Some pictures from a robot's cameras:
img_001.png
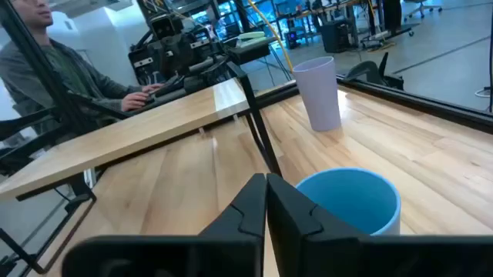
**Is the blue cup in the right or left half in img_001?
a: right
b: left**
a

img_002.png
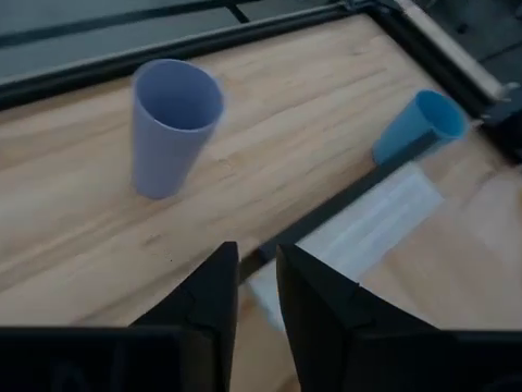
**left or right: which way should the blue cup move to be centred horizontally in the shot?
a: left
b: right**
b

